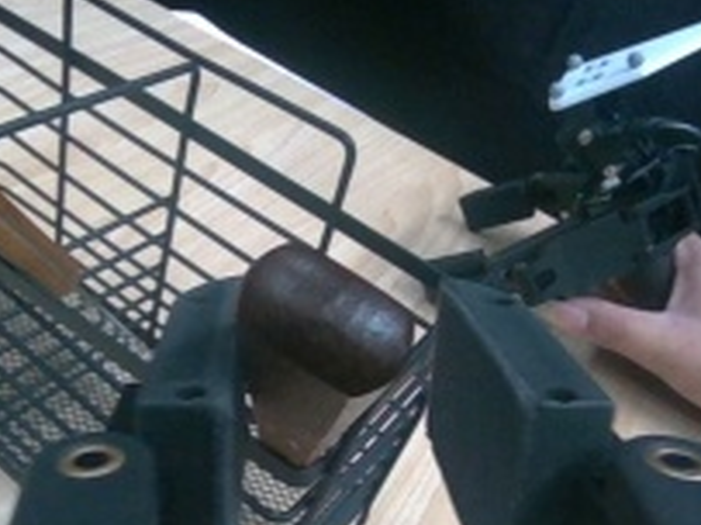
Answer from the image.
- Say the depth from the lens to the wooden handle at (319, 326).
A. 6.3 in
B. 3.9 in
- B.
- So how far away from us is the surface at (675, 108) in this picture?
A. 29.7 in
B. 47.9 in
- B.
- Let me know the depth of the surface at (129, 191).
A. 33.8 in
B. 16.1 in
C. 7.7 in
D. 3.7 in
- B.
